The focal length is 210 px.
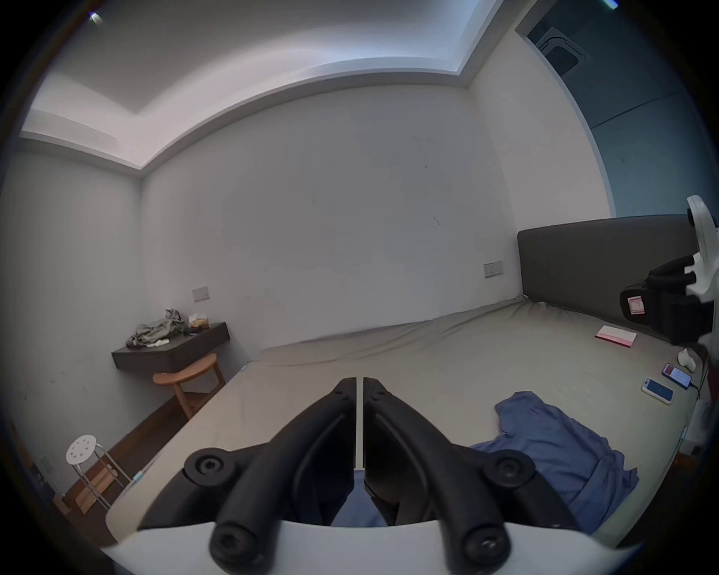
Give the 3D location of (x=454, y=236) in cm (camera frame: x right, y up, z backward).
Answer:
(63.7, 35.0, -131.8)

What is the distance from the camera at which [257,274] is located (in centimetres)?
135.0

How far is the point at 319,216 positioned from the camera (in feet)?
4.287

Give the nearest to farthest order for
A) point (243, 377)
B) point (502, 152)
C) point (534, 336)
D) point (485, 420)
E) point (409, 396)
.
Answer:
point (485, 420)
point (409, 396)
point (534, 336)
point (243, 377)
point (502, 152)

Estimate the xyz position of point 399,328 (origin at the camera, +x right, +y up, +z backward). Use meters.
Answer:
(0.247, -0.253, -1.311)

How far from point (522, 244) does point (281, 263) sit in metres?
1.718

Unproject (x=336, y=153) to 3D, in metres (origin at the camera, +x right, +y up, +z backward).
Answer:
(-0.157, 0.916, -1.254)

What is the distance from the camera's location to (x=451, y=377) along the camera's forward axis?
69.5cm

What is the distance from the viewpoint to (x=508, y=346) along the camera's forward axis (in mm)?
773

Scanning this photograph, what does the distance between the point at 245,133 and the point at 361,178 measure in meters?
1.032

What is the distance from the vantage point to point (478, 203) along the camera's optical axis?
1287 mm

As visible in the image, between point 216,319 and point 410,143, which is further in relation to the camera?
point 216,319

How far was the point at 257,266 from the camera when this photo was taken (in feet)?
4.406

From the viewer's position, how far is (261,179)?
4.170 ft

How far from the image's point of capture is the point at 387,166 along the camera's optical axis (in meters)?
1.265

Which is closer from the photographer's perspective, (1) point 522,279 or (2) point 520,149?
(2) point 520,149

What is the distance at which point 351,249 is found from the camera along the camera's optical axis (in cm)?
133.2

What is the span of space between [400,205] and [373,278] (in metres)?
0.507

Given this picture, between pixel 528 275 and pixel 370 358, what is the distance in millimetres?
1270

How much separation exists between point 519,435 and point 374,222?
4.203 feet

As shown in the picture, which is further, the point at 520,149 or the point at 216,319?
the point at 216,319

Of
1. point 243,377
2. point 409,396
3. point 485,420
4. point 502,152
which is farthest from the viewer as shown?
point 502,152

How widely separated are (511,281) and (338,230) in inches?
52.08
